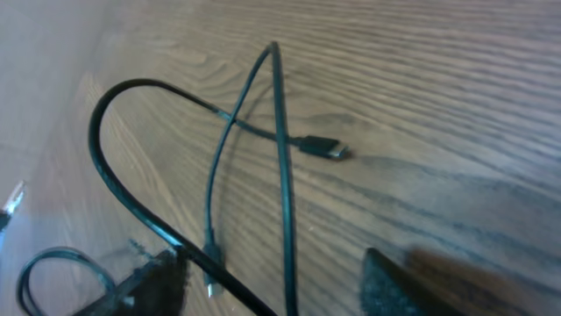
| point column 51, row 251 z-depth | 40.9cm. |
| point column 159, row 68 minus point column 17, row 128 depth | -24.3cm. |
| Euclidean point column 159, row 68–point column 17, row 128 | 47.4cm. |
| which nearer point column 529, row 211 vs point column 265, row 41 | Point column 529, row 211. |
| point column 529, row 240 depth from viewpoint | 10.1cm. |
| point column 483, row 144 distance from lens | 11.8cm. |
